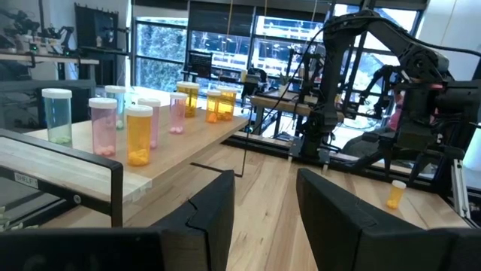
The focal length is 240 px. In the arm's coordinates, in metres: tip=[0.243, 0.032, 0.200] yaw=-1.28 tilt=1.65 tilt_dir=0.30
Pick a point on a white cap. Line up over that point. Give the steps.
White cap: pixel (54, 93)
Where the gripper would land: below the image
Offset right in the image ≈ -0.218 m
Offset up in the image ≈ 0.165 m
Image right, in the arm's axes = (cos(yaw), sin(yaw)) = (cos(-1.28), sin(-1.28)) = (0.287, -0.958)
Image up, in the arm's axes = (-sin(yaw), cos(yaw)) = (0.958, 0.287)
Move = offset right × image right + offset up × image up = -0.218 × (0.287, -0.958) + 0.165 × (0.958, 0.287) = (0.096, 0.256) m
Goal = tip + move = (0.243, 0.032) + (0.096, 0.256) = (0.339, 0.288) m
Distance to move = √(0.096² + 0.256²) = 0.273 m
Lined up before moving (within 0.02 m)? 0.273 ≥ 0.02, so no
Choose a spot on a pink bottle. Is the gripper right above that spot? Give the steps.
Pink bottle: pixel (102, 105)
Where the gripper would land: below the image
Offset right in the image ≈ -0.157 m
Offset up in the image ≈ 0.152 m
Image right, in the arm's axes = (cos(yaw), sin(yaw)) = (cos(-1.28), sin(-1.28)) = (0.287, -0.958)
Image up, in the arm's axes = (-sin(yaw), cos(yaw)) = (0.958, 0.287)
Move = offset right × image right + offset up × image up = -0.157 × (0.287, -0.958) + 0.152 × (0.958, 0.287) = (0.101, 0.194) m
Goal = tip + move = (0.243, 0.032) + (0.101, 0.194) = (0.344, 0.226) m
Distance to move = √(0.101² + 0.194²) = 0.219 m
Lined up (within 0.02 m)? 0.219 ≥ 0.02, so no
